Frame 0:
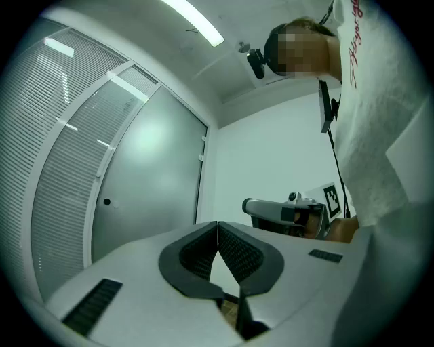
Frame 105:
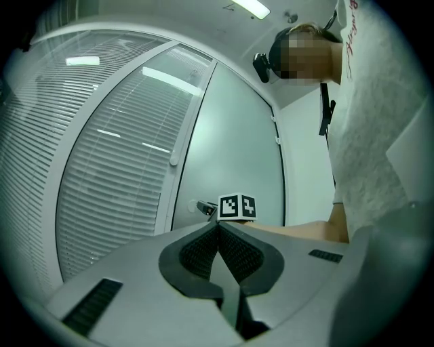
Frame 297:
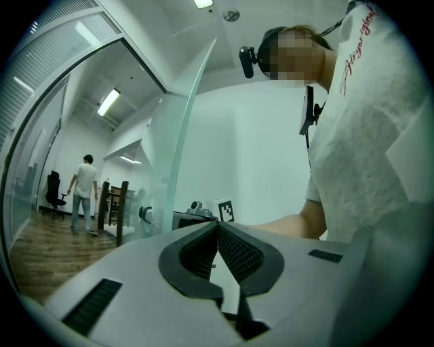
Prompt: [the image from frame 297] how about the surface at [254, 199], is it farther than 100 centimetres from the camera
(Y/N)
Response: N.

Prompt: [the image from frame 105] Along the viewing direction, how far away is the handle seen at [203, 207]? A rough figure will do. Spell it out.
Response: Thirty-one centimetres.

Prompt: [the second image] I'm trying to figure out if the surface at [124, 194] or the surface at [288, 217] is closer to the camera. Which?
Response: The surface at [124, 194].

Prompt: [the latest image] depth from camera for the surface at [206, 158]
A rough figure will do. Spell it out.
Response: Eighty-three centimetres.

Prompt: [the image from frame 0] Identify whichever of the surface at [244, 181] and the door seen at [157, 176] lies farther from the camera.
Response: The surface at [244, 181].

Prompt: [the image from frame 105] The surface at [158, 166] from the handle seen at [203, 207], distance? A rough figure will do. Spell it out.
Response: Twenty-two centimetres.

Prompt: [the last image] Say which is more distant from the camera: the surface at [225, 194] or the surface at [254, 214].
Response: The surface at [225, 194].

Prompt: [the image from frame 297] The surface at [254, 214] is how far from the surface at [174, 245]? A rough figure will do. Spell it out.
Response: Sixty-five centimetres.

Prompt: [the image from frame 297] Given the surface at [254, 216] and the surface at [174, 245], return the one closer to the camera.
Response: The surface at [174, 245].

